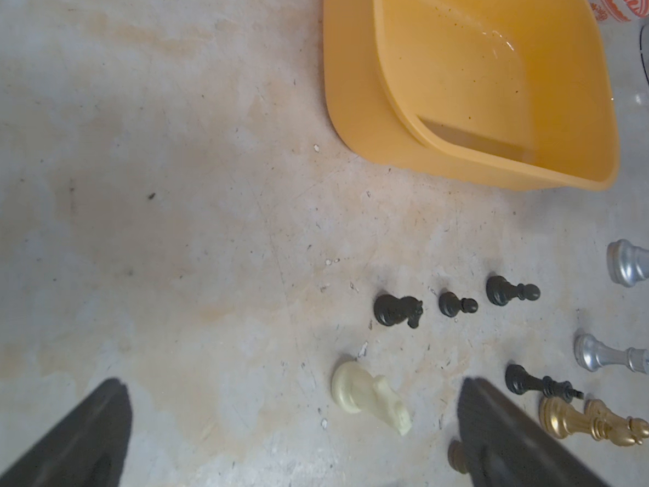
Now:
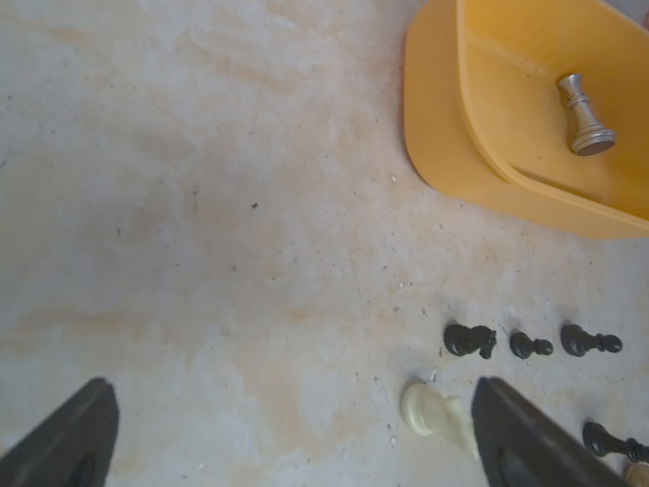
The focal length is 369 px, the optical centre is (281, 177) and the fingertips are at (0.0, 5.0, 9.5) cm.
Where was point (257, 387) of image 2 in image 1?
[169, 401]
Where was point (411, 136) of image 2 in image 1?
[332, 100]
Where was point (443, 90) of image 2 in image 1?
[361, 48]
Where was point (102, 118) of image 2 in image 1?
out of view
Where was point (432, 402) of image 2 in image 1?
[360, 380]
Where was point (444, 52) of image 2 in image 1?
[360, 3]
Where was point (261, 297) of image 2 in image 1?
[167, 300]
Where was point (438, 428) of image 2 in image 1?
[366, 406]
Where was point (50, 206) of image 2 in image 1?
out of view
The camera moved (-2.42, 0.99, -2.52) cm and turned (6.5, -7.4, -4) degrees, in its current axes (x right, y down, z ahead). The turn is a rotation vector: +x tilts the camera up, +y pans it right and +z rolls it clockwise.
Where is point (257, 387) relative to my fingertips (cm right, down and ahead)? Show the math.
Same point in image 1: (169, 401)
Lens distortion: small
Without the rotation = (169, 401) rotated by (-6.5, 7.4, 4) degrees = (196, 446)
Parallax in x = 196 - 257 = -61 px
Pixels from centre = 196 - 281 = -85 px
Depth = (focal length · move right - pixels from centre · move ahead) / parallax = (369 · (-2.42) - (-85) · (-2.52)) / (-61) = (-892.98 - 214.2) / (-61) = -1107.18 / (-61) = 18.2 cm
Right of the camera ≈ -1.2 cm
Down from the camera ≈ 9.7 cm
Offset = (right, down, depth) - fingertips = (-1.2, 9.7, 18.2) - (0.0, 5.0, 9.5) = (-1.2, 4.7, 8.7) cm
Would closing now pinch that exact spot? no
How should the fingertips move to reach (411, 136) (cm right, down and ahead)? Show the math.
Same point in image 1: (332, 100)
Lens distortion: small
Without the rotation = (332, 100) rotated by (-6.5, 7.4, 4) degrees = (384, 147)
Parallax in x = 384 - 411 = -27 px
Pixels from centre = 384 - 281 = 103 px
Depth = (focal length · move right - pixels from centre · move ahead) / parallax = (369 · (-2.42) - 103 · (-2.52)) / (-27) = (-892.98 - (-259.56)) / (-27) = -633.42 / (-27) = 23.5 cm
Right of the camera ≈ 8.2 cm
Down from the camera ≈ -2.4 cm
Offset = (right, down, depth) - fingertips = (8.2, -2.4, 23.5) - (0.0, 5.0, 9.5) = (8.2, -7.4, 14.0) cm
Would closing now pinch that exact spot? no
